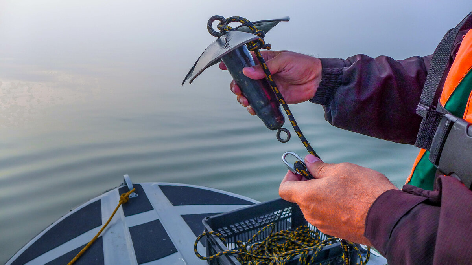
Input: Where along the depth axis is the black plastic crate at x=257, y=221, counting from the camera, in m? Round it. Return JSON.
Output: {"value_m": 0.79}
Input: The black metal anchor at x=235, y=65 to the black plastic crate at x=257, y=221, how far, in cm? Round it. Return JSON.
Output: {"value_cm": 37}
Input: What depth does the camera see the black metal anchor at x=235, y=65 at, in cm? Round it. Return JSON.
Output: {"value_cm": 59}
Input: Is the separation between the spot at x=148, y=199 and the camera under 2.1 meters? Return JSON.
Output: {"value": true}
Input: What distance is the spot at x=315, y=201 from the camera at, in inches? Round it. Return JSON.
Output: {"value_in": 19}
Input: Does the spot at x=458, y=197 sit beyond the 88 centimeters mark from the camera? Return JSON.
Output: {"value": false}
